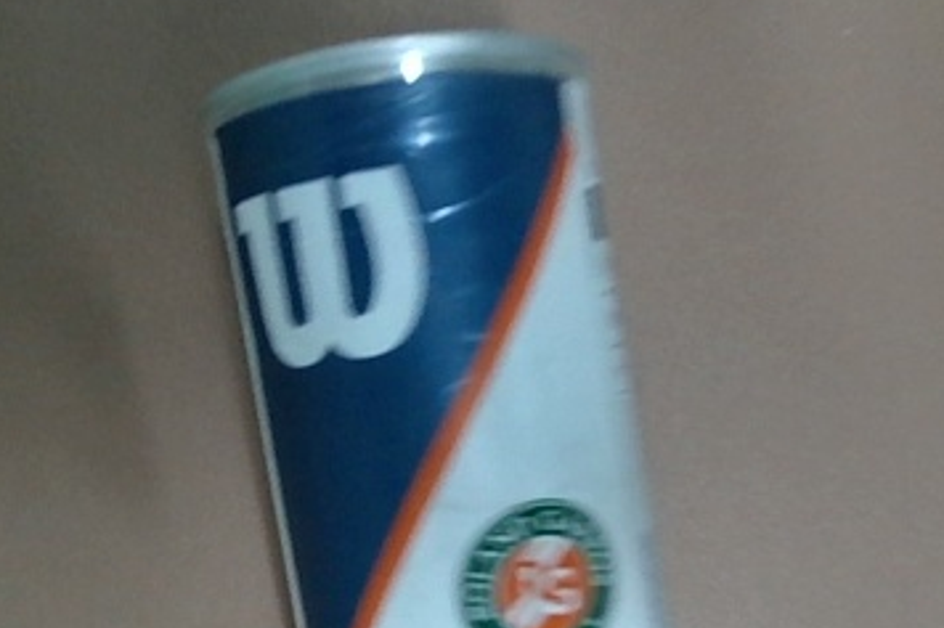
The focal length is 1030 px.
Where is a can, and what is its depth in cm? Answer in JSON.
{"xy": [414, 229], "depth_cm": 16.2}
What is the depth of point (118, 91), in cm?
22.4
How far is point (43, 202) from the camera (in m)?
0.223
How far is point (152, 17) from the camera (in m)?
0.225
